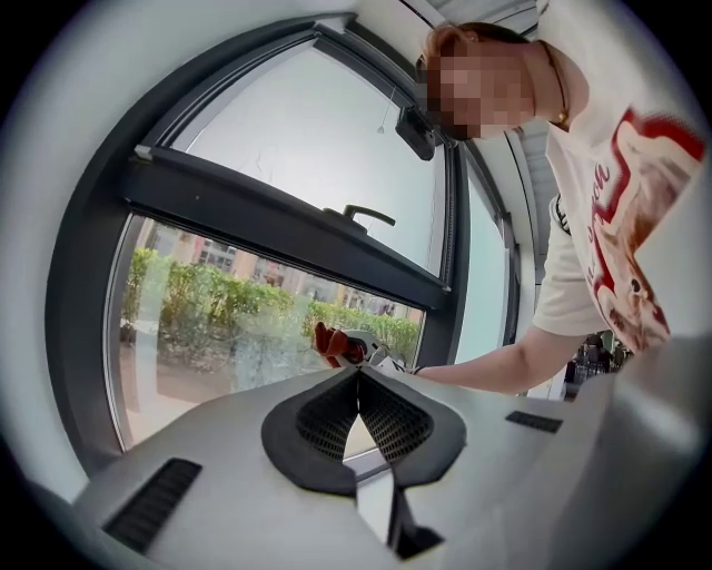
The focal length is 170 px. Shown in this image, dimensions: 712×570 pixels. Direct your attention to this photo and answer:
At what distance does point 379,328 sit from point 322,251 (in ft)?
1.04

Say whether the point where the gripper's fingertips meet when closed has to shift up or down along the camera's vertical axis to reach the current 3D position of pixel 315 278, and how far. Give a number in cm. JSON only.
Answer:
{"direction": "up", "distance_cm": 5.8}

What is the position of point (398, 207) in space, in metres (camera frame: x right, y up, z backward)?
(0.142, 0.237, -0.509)

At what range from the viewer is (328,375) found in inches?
3.69

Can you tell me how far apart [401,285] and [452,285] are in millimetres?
259

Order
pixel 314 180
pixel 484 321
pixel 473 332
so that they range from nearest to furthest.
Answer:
pixel 314 180 → pixel 473 332 → pixel 484 321

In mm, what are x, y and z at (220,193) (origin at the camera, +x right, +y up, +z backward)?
(-209, 137, -204)

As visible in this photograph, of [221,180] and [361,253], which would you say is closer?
[221,180]

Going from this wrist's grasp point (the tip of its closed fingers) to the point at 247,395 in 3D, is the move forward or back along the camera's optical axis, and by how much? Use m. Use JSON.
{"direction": "back", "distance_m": 0.046}

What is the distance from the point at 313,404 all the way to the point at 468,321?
3.314ft

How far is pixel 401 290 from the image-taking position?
0.43m

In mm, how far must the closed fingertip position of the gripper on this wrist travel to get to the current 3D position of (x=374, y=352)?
235

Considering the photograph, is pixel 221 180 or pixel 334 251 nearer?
pixel 221 180

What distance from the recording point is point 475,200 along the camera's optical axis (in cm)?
101.7

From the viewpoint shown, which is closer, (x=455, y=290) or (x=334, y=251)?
(x=334, y=251)

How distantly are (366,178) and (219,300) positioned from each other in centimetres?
47.7

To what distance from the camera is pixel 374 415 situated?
86mm

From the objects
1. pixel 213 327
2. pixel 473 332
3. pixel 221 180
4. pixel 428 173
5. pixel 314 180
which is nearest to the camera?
pixel 221 180

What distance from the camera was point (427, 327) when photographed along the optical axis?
23.03 inches

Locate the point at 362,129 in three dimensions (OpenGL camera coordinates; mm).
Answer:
(24, 494, -439)

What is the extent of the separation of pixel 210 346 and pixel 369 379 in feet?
1.20

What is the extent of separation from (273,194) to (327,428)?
30.2 cm

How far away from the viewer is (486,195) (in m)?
1.48

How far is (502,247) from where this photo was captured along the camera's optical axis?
151.8 cm

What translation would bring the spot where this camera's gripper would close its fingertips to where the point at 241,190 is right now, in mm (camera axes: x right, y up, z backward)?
(-187, 197, -109)

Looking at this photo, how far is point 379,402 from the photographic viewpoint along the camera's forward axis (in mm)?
82

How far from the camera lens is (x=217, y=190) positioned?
0.20m
